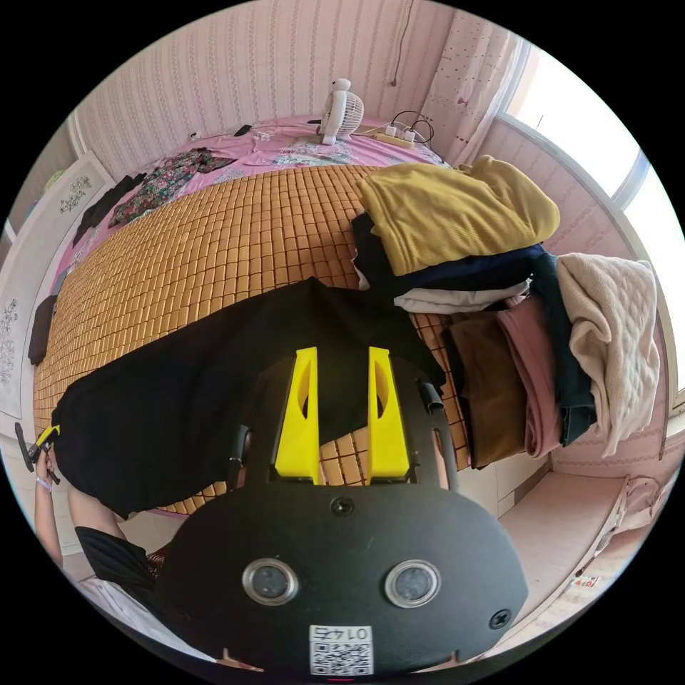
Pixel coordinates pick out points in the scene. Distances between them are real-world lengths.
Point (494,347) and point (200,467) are 17.2 in apart.
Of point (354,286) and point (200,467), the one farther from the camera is point (354,286).
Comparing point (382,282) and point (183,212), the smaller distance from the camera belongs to point (382,282).
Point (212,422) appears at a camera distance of 8.9 in.
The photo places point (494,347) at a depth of 9.0 in.
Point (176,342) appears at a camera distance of 10.1 in.
